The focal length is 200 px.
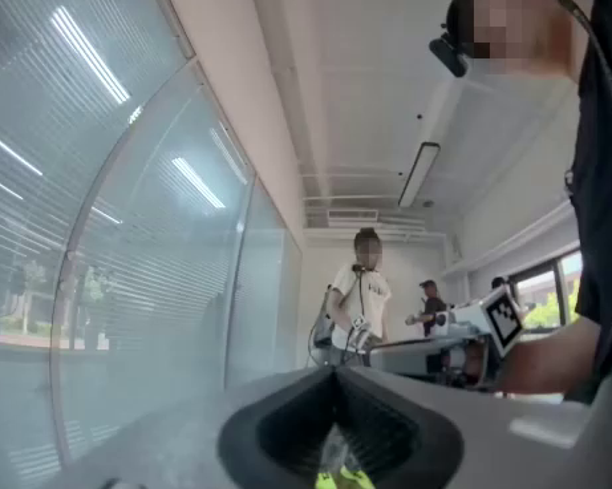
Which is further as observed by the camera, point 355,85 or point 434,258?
point 434,258

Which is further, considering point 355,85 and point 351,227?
point 351,227

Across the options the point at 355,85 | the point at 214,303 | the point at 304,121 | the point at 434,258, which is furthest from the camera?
the point at 434,258

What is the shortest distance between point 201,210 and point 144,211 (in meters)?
0.375

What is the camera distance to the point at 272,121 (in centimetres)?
194.3

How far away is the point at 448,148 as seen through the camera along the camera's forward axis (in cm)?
203.9

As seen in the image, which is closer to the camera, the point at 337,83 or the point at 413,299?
the point at 337,83

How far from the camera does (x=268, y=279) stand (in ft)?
6.606

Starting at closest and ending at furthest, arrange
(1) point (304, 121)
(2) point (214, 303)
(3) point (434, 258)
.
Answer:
(2) point (214, 303) → (1) point (304, 121) → (3) point (434, 258)

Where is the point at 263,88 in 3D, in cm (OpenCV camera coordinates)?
(-40.7, -145.0, 163.2)

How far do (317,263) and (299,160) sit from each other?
5.577ft

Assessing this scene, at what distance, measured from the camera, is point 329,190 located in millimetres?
3347

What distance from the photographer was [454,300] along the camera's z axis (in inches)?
108.19

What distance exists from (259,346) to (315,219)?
2612 mm

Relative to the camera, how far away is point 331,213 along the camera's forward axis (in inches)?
128.96

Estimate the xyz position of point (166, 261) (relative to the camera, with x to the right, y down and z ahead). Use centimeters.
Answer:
(-64.8, 6.4, 83.7)

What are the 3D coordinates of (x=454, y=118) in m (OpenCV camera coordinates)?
(1.567, -1.418, 1.690)

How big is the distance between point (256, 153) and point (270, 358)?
2004 mm

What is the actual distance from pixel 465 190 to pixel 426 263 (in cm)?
135.5

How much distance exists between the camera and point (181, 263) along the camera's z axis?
0.929 m

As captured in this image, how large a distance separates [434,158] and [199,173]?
6.559 feet

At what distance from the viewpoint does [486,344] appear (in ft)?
0.487

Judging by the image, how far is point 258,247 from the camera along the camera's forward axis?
1.801 meters
